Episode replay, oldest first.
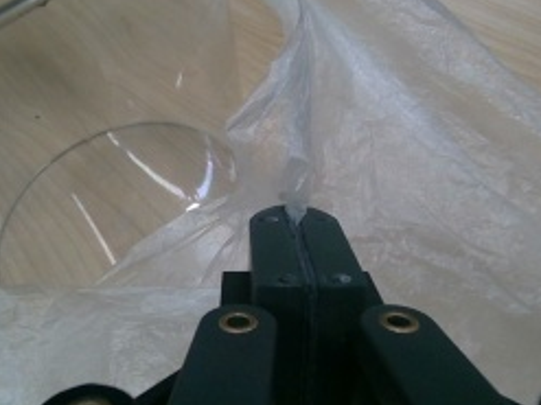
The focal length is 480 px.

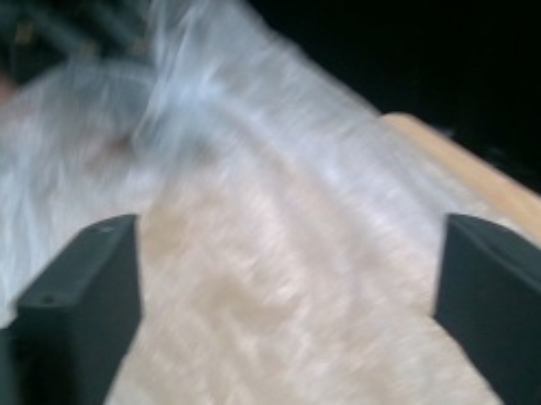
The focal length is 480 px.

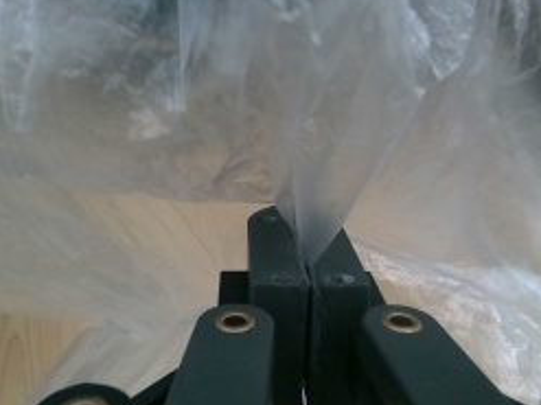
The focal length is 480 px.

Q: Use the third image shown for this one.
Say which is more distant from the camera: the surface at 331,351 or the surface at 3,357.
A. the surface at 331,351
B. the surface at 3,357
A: B
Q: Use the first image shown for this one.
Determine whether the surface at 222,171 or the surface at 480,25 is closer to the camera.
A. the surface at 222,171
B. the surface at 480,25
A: A
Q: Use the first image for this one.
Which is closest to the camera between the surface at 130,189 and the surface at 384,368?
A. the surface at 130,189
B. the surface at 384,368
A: B
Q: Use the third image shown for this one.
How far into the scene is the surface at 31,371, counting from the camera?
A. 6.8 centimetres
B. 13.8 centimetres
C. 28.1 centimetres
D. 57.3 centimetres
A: C
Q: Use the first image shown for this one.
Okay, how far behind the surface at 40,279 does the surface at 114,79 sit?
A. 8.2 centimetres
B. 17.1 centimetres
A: A
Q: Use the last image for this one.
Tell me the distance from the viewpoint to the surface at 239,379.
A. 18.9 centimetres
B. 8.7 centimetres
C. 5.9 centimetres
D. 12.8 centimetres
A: C
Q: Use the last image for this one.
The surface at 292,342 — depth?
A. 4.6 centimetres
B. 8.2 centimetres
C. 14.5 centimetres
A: B
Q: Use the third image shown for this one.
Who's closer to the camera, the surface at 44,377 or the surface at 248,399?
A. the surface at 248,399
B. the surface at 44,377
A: A
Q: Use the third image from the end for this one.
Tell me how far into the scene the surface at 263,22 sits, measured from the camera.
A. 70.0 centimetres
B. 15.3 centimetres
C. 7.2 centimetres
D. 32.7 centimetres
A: D
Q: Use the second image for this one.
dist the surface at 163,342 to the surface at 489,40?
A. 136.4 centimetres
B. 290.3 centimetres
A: A
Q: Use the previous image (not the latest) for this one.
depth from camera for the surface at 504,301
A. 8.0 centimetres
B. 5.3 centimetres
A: A
